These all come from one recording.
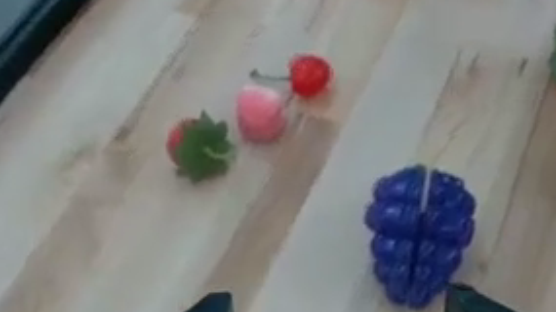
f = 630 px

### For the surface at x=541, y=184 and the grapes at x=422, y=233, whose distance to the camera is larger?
the surface at x=541, y=184

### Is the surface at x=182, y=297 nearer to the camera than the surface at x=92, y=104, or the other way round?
the surface at x=182, y=297

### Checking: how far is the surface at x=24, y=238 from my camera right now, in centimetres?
~35.6 centimeters

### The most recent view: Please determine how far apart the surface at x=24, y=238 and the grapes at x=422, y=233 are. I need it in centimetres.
~22.3 centimeters

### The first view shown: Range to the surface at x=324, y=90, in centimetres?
~38.6 centimeters

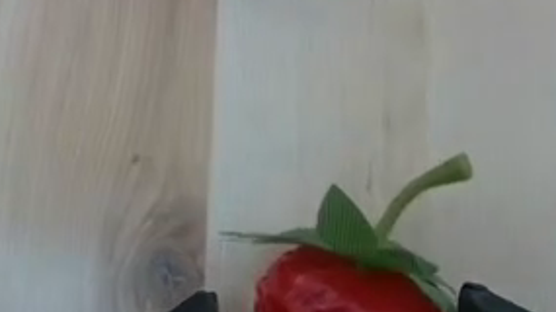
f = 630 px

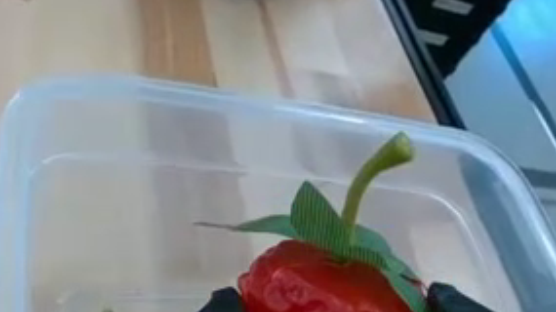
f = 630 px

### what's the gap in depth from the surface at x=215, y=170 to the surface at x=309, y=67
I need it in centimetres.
~16.6 centimeters

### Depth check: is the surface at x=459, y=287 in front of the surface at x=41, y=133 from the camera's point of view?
no

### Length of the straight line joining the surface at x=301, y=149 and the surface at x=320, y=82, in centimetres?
~16.3 centimeters

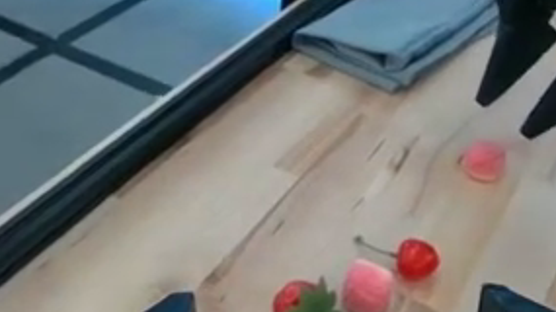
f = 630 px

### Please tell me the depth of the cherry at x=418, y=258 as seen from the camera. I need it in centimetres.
~36.4 centimeters

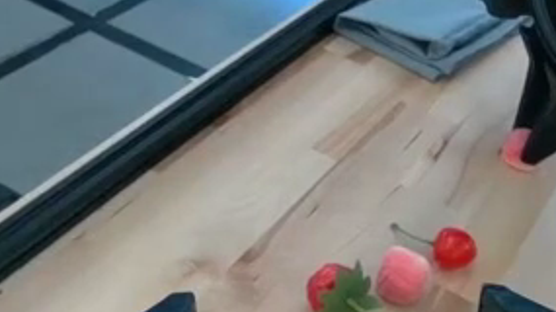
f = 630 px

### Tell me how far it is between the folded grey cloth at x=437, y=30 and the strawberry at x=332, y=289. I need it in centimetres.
~29.1 centimeters

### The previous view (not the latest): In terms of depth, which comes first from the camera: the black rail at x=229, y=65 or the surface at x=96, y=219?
the surface at x=96, y=219

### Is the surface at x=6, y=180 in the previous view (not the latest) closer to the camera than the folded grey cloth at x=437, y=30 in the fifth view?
no

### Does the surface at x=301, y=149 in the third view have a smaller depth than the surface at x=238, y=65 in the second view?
no

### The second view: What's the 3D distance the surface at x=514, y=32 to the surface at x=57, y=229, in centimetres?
~10.3 centimeters

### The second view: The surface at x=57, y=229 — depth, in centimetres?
~11.9 centimeters

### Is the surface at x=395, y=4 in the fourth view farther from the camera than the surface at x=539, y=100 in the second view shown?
yes

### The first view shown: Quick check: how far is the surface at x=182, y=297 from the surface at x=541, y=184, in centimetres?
~19.2 centimeters

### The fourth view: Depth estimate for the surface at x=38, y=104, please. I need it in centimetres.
~194.3 centimeters

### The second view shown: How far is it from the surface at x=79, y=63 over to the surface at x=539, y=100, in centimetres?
~9.6 centimeters

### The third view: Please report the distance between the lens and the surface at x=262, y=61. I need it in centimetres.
~35.3 centimeters

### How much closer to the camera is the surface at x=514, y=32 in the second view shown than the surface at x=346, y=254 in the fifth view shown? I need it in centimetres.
23.7 centimeters

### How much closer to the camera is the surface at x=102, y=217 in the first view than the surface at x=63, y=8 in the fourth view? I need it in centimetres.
207.5 centimeters

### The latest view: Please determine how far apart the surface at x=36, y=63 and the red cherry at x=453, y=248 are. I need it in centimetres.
~192.3 centimeters

